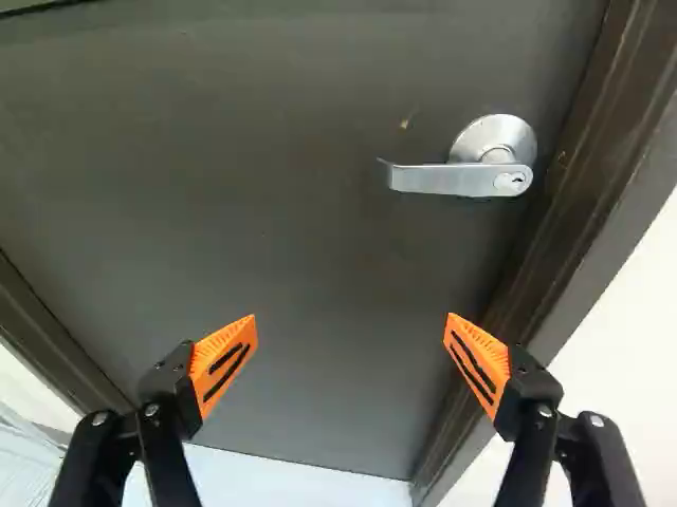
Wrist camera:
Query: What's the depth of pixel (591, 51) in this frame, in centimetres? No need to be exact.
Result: 20 cm
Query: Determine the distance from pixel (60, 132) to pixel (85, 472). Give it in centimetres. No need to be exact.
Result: 46 cm
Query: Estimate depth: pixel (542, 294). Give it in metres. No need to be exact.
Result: 0.27 m
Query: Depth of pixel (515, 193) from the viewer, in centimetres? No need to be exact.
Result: 21 cm
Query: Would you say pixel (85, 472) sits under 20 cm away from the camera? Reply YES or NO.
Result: YES
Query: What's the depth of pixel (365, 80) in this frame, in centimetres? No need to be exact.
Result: 24 cm
